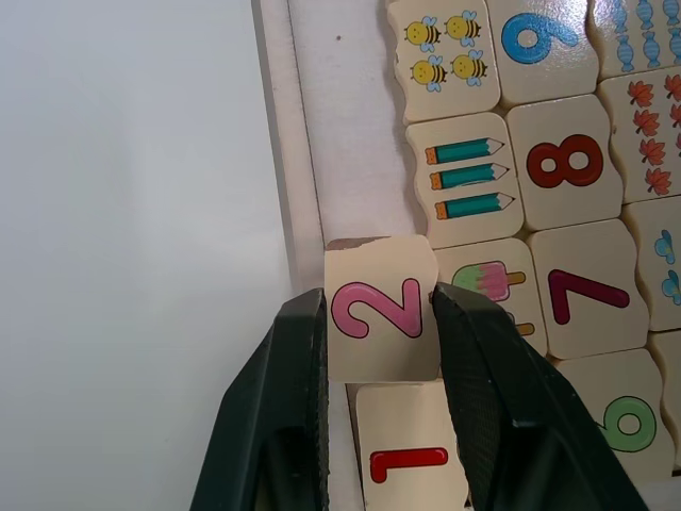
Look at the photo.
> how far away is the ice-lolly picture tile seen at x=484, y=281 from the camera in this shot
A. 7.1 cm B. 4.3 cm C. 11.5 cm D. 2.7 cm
C
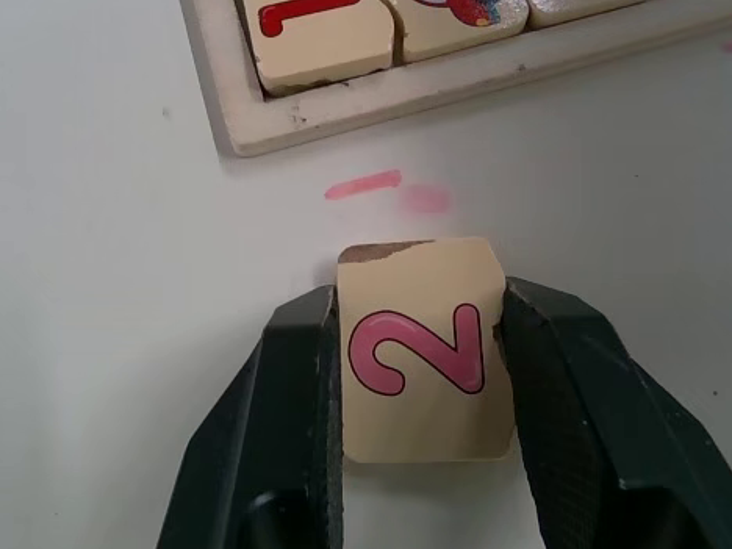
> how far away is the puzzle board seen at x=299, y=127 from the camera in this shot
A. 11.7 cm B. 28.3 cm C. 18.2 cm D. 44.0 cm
A
